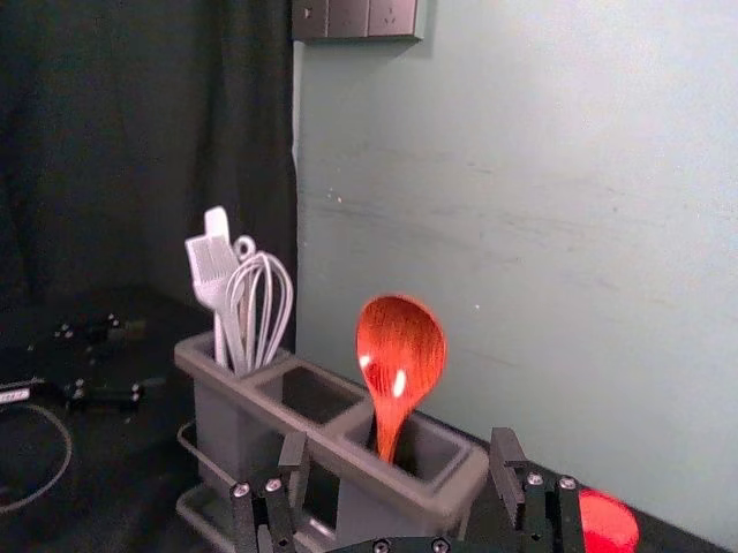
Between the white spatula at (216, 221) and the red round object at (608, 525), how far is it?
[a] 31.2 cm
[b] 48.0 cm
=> [a]
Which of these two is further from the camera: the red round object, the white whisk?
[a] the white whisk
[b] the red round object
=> [a]
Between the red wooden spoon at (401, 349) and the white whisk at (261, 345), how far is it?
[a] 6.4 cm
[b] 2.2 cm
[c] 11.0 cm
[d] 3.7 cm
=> [c]
